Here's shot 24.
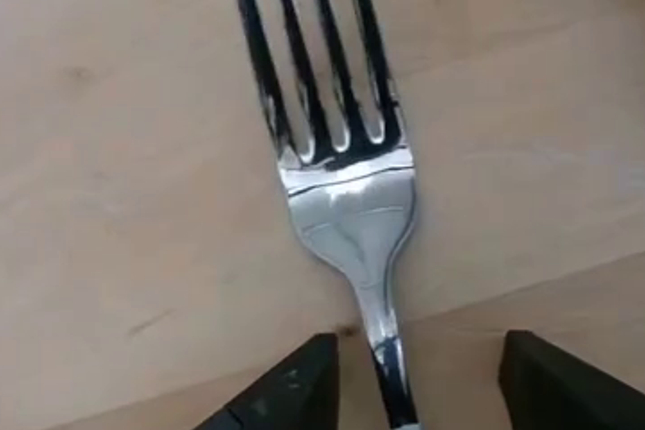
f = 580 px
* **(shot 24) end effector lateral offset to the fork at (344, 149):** 1.4 cm left
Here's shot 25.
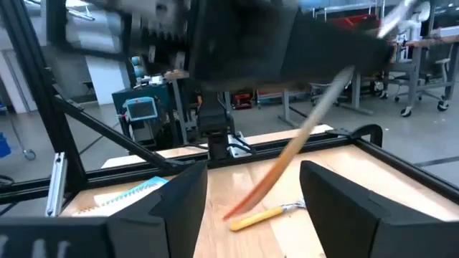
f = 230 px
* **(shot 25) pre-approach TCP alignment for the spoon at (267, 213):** 5.2 cm right, 21.9 cm down
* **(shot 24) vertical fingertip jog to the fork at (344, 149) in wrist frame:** 3.8 cm up
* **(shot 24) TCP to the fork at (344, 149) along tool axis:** 1.3 cm
